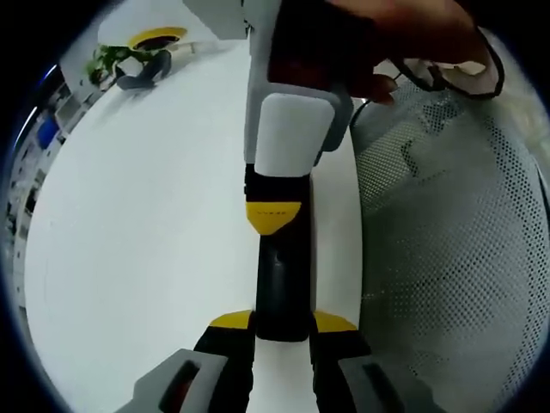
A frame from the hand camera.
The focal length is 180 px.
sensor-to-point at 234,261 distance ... 13.9 cm
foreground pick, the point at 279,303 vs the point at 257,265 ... the point at 279,303
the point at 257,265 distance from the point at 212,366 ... 9.3 cm
